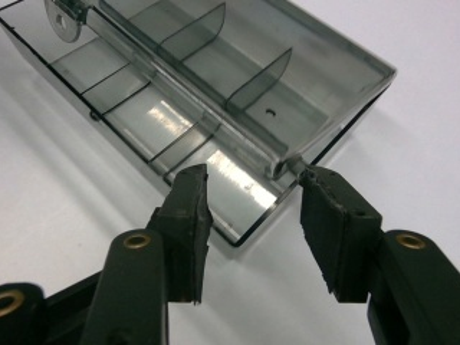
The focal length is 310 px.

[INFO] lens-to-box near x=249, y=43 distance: 9 inches.
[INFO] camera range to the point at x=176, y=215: 3 inches.
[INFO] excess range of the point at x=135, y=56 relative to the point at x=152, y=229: 5 inches.
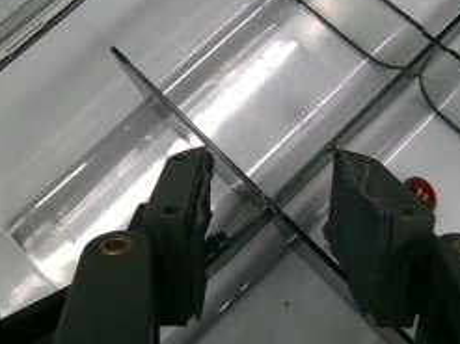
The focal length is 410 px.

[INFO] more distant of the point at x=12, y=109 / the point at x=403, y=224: The point at x=12, y=109.
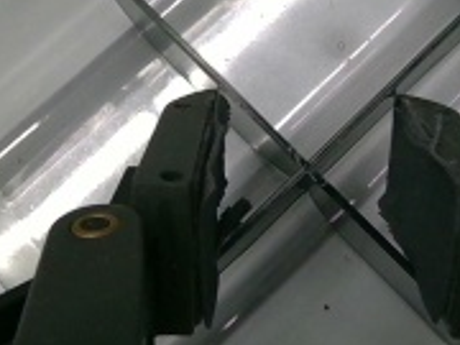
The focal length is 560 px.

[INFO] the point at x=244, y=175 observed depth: 5 inches.
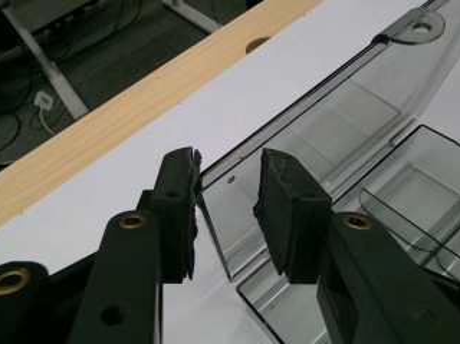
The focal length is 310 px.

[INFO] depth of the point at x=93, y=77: 58 inches.
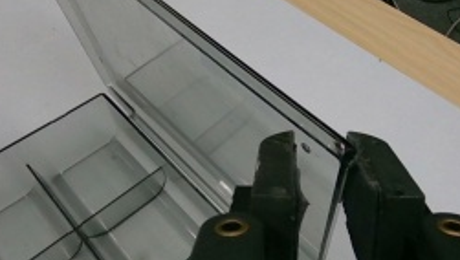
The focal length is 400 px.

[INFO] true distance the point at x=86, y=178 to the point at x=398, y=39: 12 inches.
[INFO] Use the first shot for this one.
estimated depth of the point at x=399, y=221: 7 inches.
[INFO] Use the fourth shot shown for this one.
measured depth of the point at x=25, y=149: 50 inches.
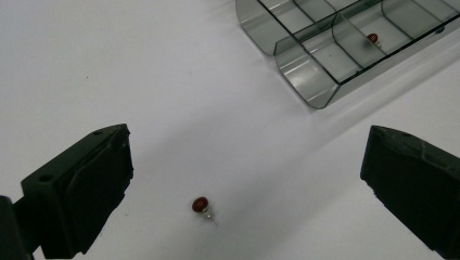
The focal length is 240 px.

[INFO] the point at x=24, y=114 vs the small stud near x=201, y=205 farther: The point at x=24, y=114.
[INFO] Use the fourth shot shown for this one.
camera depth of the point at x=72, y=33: 68 inches.
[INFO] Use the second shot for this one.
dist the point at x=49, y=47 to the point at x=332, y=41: 4 inches.
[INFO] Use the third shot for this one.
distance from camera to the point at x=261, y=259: 5 inches.
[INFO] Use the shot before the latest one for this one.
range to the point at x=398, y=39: 15 inches.
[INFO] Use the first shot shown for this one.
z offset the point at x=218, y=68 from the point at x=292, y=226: 2 inches.
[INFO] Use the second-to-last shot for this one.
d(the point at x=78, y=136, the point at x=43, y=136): 1 inch.
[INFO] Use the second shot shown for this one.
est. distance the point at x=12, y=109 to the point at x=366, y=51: 5 inches.
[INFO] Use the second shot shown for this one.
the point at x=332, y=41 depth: 5 inches.
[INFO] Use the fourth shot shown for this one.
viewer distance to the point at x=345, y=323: 3 inches.
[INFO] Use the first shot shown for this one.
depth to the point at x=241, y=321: 6 inches.
